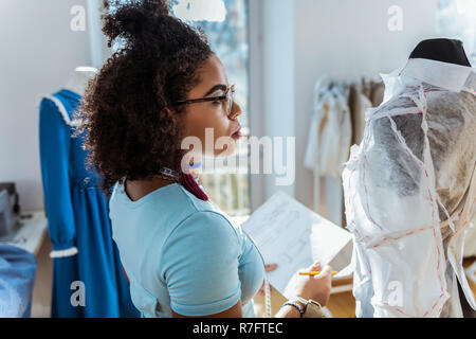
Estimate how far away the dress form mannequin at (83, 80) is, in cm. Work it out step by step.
Endpoints: (88, 66), (74, 92)
Real size ~ 11.6 cm
Apparent size = sqrt((88 - 74)**2 + (92 - 66)**2) = 30 px
Focal length ~ 350 px
Distance from the camera = focal length * real size / apparent size = 350 * 11.6 / 30 = 135.3 cm
